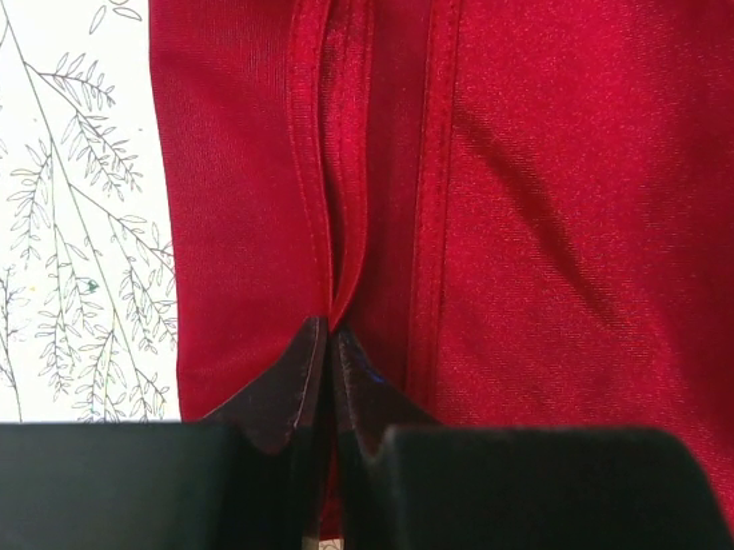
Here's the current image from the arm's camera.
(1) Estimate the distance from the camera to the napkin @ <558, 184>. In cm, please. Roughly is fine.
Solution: about 14 centimeters
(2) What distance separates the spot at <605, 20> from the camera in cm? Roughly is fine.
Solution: about 13 centimeters
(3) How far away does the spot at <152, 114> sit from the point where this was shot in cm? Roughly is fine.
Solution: about 15 centimeters
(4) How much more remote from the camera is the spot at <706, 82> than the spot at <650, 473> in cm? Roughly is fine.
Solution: about 9 centimeters
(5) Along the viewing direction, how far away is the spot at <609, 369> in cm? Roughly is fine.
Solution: about 14 centimeters
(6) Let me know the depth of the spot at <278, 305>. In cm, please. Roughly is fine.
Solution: about 15 centimeters
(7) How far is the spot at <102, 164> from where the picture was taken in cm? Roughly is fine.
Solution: about 16 centimeters
